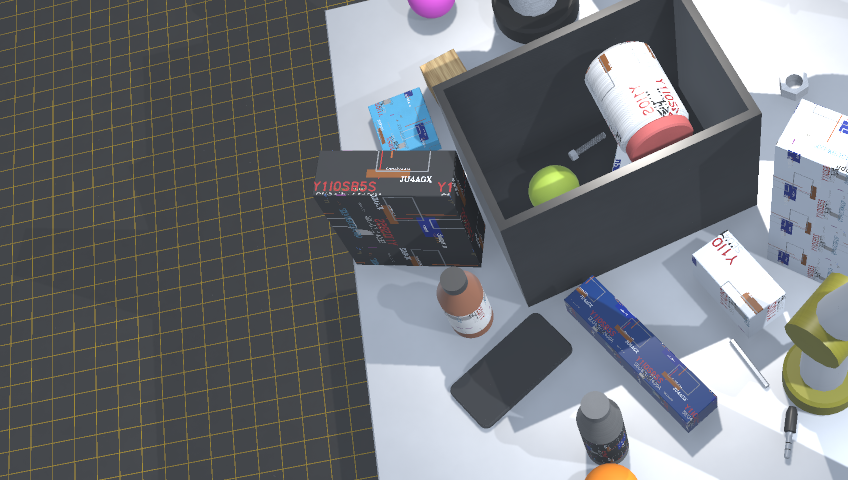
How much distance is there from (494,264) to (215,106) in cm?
116.0

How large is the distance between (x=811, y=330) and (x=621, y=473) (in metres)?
0.273

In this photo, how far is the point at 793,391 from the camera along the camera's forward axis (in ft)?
4.588

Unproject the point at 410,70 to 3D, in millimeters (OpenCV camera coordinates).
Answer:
(-18, -227, 1716)

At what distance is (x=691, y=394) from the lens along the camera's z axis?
55.70 inches

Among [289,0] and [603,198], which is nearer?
[603,198]

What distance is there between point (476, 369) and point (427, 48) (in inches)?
18.37

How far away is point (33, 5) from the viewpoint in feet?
9.142

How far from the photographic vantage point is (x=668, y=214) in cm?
146.4

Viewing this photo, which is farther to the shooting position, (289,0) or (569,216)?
(289,0)

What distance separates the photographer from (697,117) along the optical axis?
159.2cm

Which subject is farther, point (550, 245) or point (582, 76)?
point (582, 76)

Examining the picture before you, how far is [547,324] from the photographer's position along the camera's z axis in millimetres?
1517

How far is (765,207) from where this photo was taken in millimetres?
1529

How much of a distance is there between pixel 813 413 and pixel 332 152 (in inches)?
23.97

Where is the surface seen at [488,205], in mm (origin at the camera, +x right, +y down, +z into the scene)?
(69, -37, 1360)

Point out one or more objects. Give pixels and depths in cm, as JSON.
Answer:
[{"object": "box", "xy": [738, 283], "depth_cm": 143.1}, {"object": "bolt", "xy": [581, 149], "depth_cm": 160.0}]

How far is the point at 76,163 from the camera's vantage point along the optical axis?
2.587 m
